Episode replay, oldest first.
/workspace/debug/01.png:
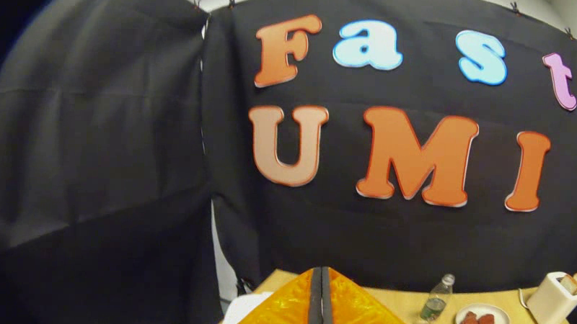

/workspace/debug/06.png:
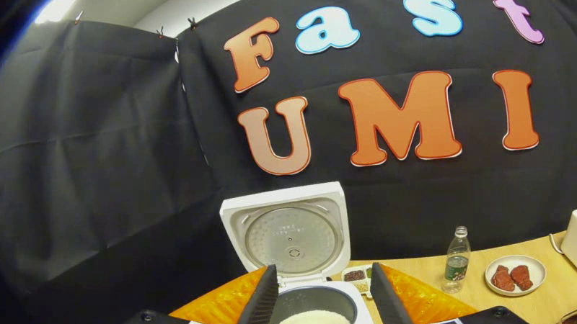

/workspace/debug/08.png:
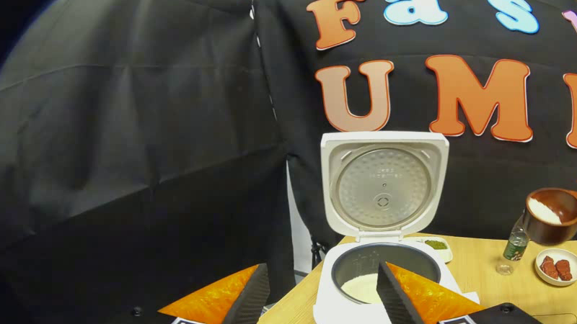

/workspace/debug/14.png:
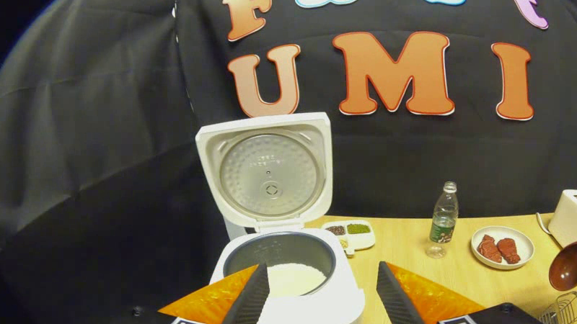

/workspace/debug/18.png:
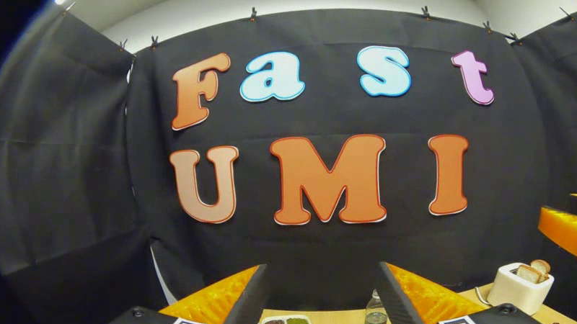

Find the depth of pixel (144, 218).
896 mm
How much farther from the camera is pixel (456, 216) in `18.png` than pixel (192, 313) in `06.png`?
471 mm
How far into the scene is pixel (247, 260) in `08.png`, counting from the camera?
893 mm
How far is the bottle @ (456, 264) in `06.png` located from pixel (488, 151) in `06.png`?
387 mm
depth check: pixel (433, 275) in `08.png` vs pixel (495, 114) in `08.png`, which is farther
pixel (495, 114) in `08.png`
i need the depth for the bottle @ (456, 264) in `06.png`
397 mm
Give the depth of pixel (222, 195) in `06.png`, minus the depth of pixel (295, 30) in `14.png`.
390 mm
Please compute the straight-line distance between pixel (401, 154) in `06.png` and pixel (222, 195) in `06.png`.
833 mm
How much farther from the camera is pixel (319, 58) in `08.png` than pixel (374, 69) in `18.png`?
200 mm
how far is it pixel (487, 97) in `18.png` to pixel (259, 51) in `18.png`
881 mm
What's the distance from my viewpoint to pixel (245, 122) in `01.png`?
967 mm
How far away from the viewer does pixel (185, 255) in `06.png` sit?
769 mm
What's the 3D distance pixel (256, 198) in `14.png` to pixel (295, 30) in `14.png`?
664 mm
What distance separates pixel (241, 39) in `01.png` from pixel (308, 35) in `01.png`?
344 mm
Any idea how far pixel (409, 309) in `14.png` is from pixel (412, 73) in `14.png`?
691 mm
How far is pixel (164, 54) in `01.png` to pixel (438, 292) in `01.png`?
1300 mm
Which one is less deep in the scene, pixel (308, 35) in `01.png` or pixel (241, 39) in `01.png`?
pixel (308, 35) in `01.png`
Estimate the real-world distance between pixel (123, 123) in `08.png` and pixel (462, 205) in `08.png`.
1087 mm
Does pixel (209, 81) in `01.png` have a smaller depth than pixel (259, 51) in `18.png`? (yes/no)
no
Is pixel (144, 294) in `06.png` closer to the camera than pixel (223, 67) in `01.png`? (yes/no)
yes
